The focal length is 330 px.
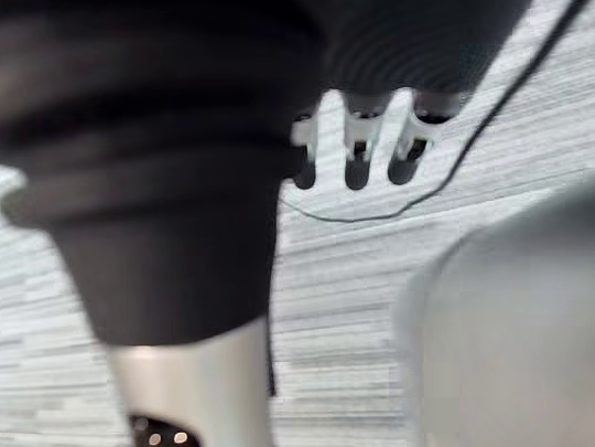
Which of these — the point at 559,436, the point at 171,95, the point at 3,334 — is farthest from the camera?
the point at 3,334

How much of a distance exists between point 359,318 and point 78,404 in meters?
0.80

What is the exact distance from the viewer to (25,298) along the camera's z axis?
1062 mm

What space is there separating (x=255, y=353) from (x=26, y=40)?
0.182 ft

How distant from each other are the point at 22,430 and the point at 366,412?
1023 millimetres

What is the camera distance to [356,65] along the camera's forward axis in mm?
80

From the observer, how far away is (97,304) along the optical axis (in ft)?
0.18

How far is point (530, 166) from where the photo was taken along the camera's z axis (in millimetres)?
552

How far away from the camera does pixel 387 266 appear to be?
2.039 ft

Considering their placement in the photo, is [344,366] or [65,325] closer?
[344,366]

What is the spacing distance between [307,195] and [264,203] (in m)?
0.71

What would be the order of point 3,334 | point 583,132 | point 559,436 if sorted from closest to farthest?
point 559,436
point 583,132
point 3,334

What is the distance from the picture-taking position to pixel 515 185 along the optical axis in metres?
0.55

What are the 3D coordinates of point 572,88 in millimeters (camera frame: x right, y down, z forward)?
(461, -225, 557)

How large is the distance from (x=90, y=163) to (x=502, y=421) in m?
0.24

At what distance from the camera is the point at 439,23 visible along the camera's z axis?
71mm

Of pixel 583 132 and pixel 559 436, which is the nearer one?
pixel 559 436

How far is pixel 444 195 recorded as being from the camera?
609 millimetres

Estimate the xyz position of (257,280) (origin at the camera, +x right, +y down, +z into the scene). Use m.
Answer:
(-0.007, 0.011, 0.061)

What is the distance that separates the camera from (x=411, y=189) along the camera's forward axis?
64.6cm

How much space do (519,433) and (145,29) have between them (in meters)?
0.24

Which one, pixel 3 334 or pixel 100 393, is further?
pixel 3 334

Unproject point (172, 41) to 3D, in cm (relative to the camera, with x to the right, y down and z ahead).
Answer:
(-1.6, -2.3, 4.5)
